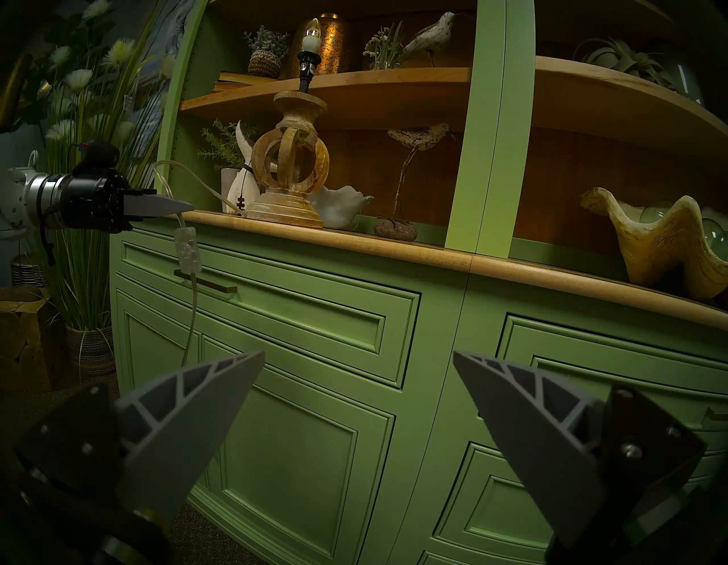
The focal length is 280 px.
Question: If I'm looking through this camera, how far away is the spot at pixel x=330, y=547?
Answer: 472 mm.

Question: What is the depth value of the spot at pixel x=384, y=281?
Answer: 366 mm.

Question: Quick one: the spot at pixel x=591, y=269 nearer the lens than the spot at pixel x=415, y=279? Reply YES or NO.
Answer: NO.

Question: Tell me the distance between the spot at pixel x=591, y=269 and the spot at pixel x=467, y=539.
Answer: 633 mm.

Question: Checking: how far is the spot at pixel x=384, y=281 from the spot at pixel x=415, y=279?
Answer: 42 mm.

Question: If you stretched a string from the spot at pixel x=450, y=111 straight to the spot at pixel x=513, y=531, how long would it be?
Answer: 768 mm.

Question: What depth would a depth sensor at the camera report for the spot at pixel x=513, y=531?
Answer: 324 mm.

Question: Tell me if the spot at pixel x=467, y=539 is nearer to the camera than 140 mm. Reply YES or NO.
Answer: NO.

